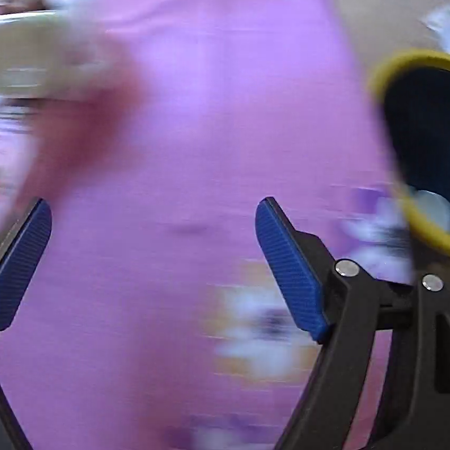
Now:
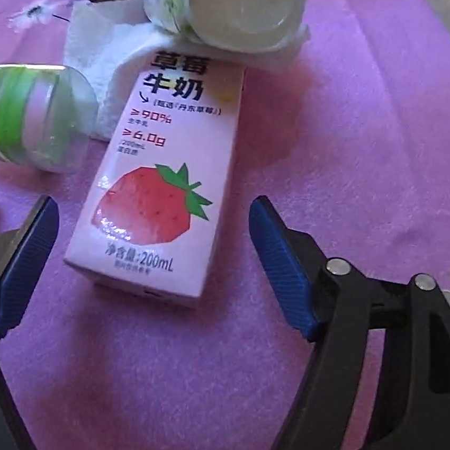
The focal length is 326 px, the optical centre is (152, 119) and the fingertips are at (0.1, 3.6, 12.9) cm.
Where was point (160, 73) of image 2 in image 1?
[3, 110]
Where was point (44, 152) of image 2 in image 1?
out of view
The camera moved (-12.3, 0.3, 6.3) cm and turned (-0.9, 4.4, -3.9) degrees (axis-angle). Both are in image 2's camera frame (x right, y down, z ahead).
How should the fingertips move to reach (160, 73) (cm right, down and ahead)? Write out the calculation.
Match in image 1: (3, 110)
Lens distortion: too large to triangulate
Depth ≈ 14.6 cm
Right of the camera = (x - centre x) * depth / focal length = (160 - 152) * 14.6 / 326 = 0.4 cm
Down from the camera = (y - centre y) * depth / focal length = (73 - 119) * 14.6 / 326 = -2.1 cm
Offset = (right, down, depth) - fingertips = (0.4, -2.1, 14.6) - (0.1, 3.6, 12.9) = (0.3, -5.7, 1.7) cm
If I closed now, would that point be between the fingertips? no
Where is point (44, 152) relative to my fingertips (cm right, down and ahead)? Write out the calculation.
Match in image 1: out of view, so can't triangulate
Depth ≈ 13.5 cm
Right of the camera ≈ -4.7 cm
Down from the camera ≈ 1.4 cm
Offset = (right, down, depth) - fingertips = (-4.7, 1.4, 13.5) - (0.1, 3.6, 12.9) = (-4.8, -2.2, 0.6) cm
If I closed now, would that point be between the fingertips? no
